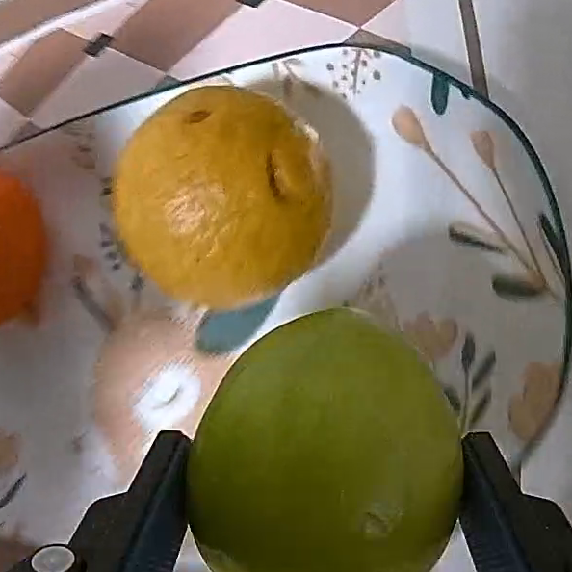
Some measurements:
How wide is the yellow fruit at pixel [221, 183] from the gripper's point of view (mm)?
57 mm
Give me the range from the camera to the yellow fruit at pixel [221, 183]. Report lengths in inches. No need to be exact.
5 in
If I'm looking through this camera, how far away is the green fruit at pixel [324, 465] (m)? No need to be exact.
0.09 m
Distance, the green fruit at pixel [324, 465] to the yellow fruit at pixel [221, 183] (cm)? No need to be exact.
8 cm
